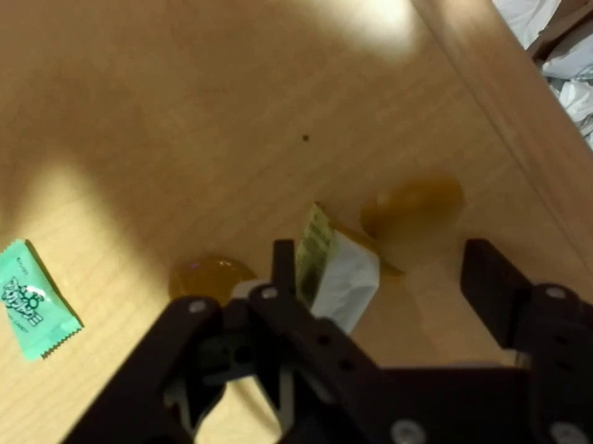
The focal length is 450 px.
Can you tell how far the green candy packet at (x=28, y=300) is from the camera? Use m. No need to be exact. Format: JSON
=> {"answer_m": 0.23}
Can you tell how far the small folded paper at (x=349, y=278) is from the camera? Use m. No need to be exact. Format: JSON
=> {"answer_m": 0.16}
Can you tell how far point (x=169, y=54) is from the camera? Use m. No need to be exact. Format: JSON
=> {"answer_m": 0.20}
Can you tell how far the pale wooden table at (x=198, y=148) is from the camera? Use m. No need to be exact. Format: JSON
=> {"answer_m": 0.20}
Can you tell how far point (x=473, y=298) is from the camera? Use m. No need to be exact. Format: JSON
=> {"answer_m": 0.15}
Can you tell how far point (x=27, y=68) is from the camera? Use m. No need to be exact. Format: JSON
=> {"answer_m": 0.23}
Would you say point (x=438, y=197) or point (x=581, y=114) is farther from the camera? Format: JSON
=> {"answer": "point (x=581, y=114)"}
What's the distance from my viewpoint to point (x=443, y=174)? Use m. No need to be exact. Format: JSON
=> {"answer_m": 0.17}
